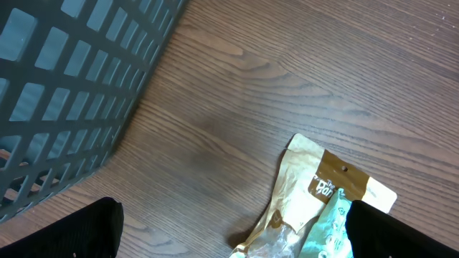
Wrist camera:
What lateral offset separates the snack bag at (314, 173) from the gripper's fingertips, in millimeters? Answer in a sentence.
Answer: The lateral offset of the snack bag at (314, 173) from the gripper fingertips is 104 millimeters to the right.
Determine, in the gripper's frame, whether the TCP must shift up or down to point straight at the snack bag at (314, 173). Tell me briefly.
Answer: Move down.
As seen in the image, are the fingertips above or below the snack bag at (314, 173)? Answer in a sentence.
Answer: In the image, the fingertips are below the snack bag at (314, 173).
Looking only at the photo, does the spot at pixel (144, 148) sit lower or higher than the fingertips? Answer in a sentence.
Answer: In the photo, the spot at pixel (144, 148) appears higher than the fingertips.
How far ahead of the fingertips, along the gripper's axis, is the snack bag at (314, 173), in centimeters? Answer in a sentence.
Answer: In the pointing direction, the distance still to close between the jaws and the snack bag at (314, 173) is 16.6 centimeters.
